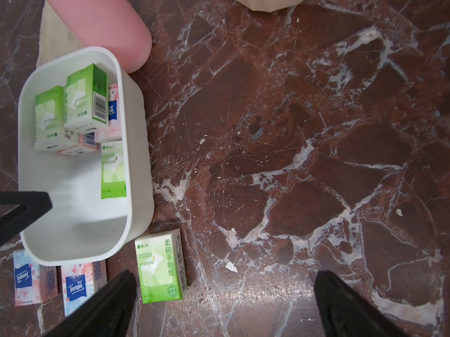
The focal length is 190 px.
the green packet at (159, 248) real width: 6 centimeters
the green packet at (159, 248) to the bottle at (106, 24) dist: 27 centimeters
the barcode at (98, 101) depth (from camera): 25 centimeters
